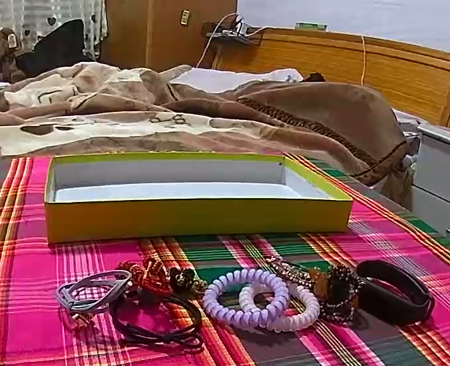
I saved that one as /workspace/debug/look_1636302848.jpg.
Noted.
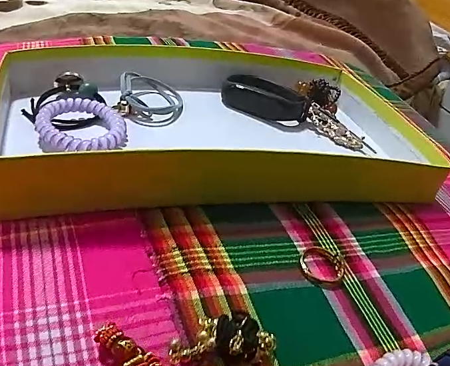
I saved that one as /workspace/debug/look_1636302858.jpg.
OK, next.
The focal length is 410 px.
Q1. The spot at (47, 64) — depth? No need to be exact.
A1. About 268 millimetres

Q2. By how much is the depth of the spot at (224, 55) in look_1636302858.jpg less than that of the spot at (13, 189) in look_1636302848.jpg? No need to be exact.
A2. 90 millimetres

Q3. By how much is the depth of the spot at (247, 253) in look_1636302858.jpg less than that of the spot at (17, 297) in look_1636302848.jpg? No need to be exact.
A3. 42 millimetres

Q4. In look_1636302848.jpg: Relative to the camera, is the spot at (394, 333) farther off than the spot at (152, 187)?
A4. Nope

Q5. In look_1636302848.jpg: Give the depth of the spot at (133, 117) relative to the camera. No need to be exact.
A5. About 1180 millimetres

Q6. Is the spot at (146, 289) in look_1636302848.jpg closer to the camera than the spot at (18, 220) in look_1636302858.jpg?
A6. Nope

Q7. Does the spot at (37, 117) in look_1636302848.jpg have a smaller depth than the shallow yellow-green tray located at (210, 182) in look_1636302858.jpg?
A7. Nope

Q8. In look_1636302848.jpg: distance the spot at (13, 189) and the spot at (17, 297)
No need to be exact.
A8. About 224 millimetres

